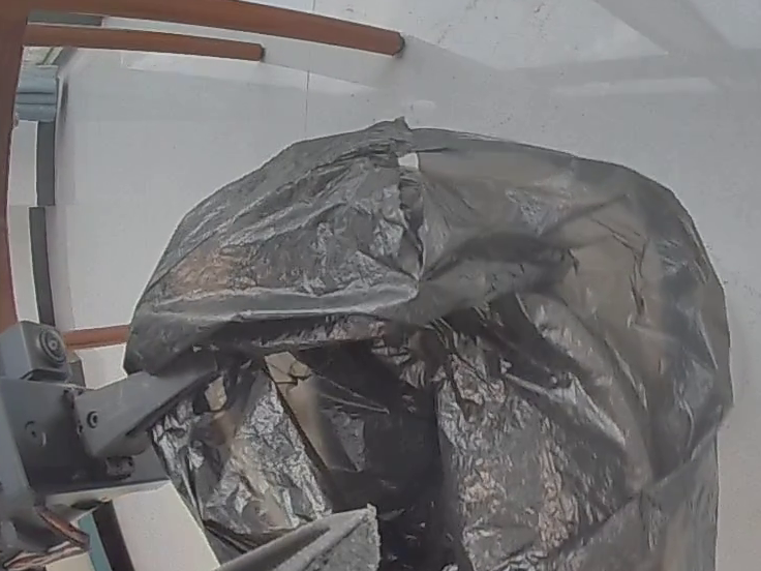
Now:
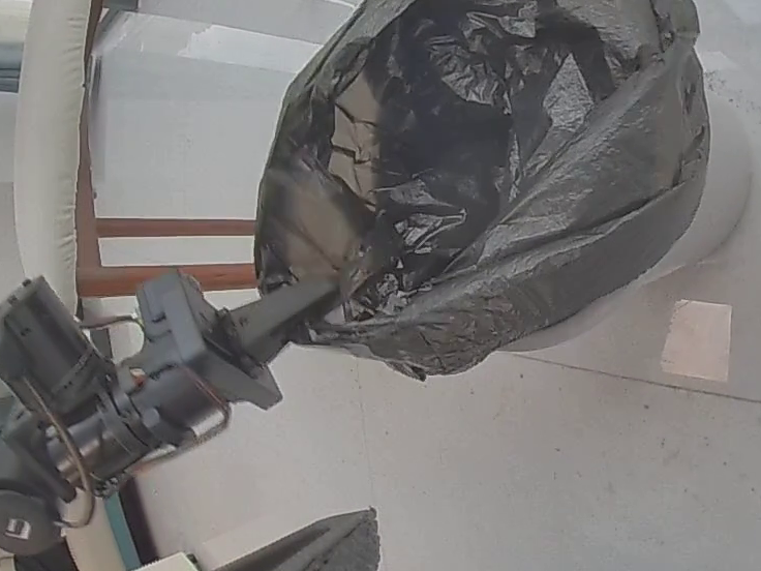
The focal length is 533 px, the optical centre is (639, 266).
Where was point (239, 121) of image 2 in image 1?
[196, 193]
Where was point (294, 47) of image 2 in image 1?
[246, 125]
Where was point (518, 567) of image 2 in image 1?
out of view
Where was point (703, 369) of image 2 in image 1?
hidden
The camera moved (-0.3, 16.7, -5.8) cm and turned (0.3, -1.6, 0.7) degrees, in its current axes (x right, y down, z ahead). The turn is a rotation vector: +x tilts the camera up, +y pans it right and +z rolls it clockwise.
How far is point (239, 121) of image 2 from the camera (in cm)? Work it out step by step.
Match in image 1: (196, 193)
Lens distortion: too large to triangulate
Estimated depth ≈ 89.5 cm
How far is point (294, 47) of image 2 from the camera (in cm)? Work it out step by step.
Match in image 1: (246, 125)
Lens distortion: too large to triangulate
Estimated depth ≈ 78.3 cm
